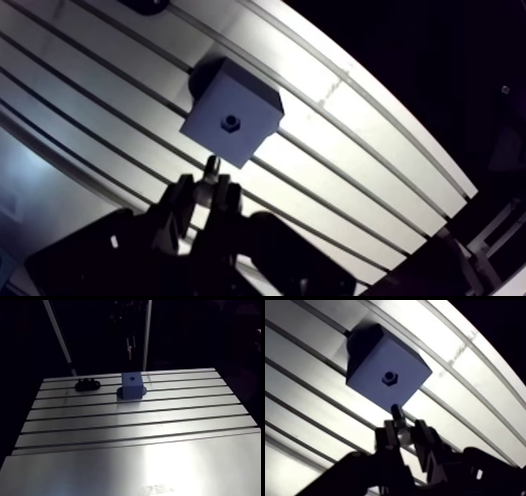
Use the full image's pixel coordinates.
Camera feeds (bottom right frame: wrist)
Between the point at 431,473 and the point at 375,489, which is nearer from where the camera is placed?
the point at 431,473

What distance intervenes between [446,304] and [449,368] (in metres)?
0.100

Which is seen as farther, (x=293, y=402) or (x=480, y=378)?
(x=480, y=378)

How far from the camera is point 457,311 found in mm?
332

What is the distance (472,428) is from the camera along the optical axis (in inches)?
17.28

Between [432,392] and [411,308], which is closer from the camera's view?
[411,308]

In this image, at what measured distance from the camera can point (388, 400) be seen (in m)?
0.301

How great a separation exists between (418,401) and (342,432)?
13.3 cm

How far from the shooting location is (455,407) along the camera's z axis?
0.404 metres

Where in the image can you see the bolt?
(397, 416)

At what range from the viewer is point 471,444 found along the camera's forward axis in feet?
1.470

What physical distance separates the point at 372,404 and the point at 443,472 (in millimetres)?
278

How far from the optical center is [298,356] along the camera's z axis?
33.1cm

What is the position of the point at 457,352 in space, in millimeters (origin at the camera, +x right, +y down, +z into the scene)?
(93, -68, 360)

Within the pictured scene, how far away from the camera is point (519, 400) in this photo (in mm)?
426

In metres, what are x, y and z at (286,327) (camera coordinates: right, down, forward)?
(-0.147, -0.099, 0.308)

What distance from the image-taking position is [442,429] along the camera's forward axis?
421 mm

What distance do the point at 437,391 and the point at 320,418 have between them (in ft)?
0.620
